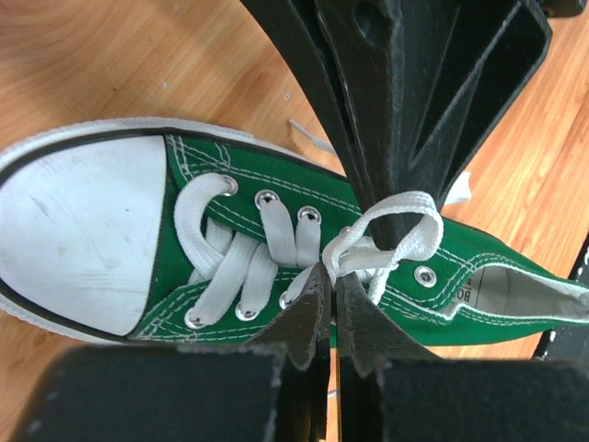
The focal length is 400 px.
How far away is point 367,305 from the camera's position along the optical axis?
0.10 meters

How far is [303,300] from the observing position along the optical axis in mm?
106

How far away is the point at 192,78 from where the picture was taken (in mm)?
185

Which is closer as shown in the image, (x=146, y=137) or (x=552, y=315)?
(x=146, y=137)

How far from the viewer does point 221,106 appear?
0.19 metres

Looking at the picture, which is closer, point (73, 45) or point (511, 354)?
point (73, 45)

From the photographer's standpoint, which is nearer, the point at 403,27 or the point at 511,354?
the point at 403,27

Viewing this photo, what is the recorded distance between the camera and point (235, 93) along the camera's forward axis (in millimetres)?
192

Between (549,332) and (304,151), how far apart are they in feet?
0.78

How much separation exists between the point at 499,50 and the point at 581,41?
260 millimetres

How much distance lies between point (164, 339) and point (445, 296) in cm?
10.9

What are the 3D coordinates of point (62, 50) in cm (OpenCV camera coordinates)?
(-9.1, -6.8, 16.7)

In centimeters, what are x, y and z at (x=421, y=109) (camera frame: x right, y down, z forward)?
(3.3, -2.9, 10.1)

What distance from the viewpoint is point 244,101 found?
0.637ft

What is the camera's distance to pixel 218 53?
0.19 metres

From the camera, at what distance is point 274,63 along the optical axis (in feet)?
0.65

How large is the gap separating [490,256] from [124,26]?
0.19m

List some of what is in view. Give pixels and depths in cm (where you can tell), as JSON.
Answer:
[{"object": "sneaker", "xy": [244, 189], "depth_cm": 15.3}, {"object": "white lace strand", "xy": [366, 256]}]
